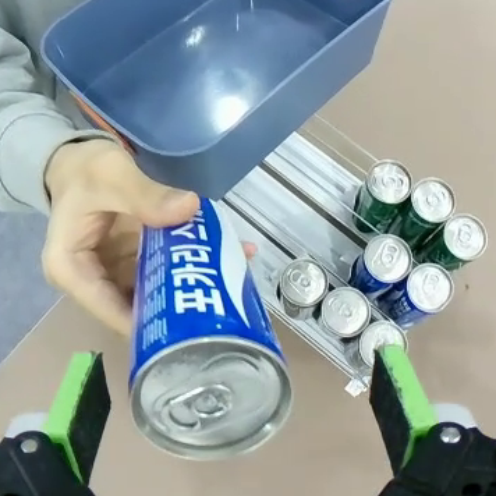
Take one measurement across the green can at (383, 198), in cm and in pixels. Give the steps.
True size ~ 5.0 cm
Edge pixels: (361, 187), (401, 208)
Size in pixels = sqrt((401 - 361)**2 + (208 - 187)**2) = 45 px
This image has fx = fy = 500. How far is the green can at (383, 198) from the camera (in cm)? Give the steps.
Depth = focal length * true size / size in pixels = 500 * 5.0 / 45 = 55.6 cm
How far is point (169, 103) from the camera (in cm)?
46.9
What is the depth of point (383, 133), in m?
0.714
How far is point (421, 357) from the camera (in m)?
0.601
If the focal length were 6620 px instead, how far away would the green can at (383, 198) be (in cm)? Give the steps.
Depth = focal length * true size / size in pixels = 6620 * 5.0 / 45 = 735.6 cm
